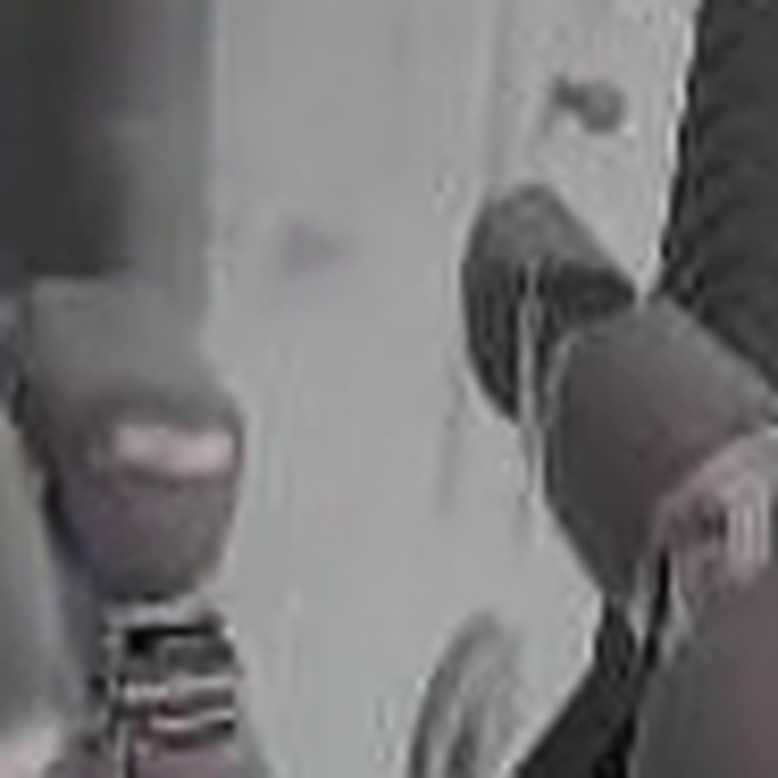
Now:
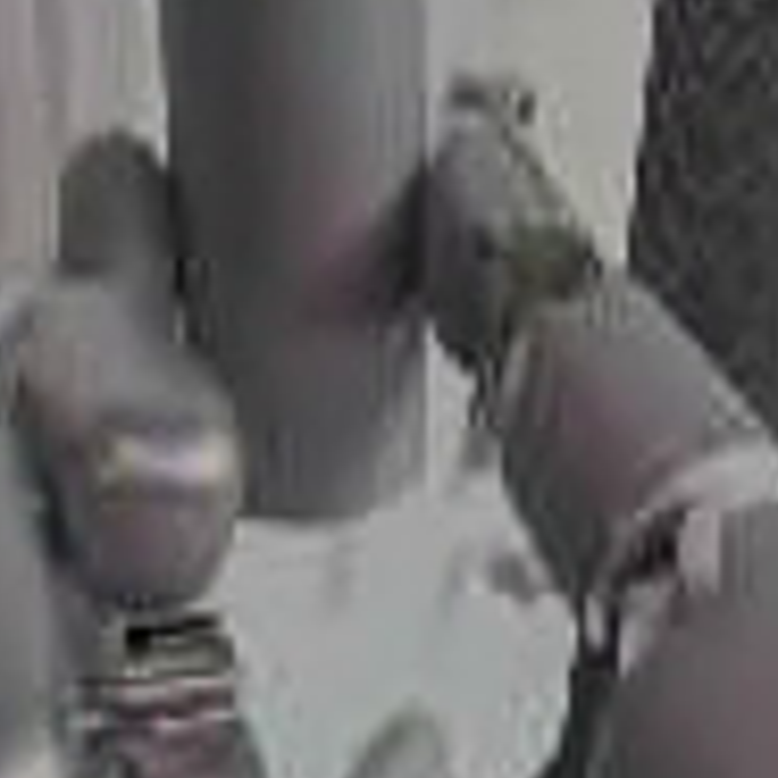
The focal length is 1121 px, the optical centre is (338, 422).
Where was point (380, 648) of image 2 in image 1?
[463, 557]
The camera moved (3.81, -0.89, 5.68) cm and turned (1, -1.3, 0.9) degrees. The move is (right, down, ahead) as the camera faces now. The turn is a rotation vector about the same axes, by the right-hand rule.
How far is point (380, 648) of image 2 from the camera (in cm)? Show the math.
Same point in image 1: (463, 557)
Lens distortion: too large to triangulate
Depth by eye ≈ 30.8 cm
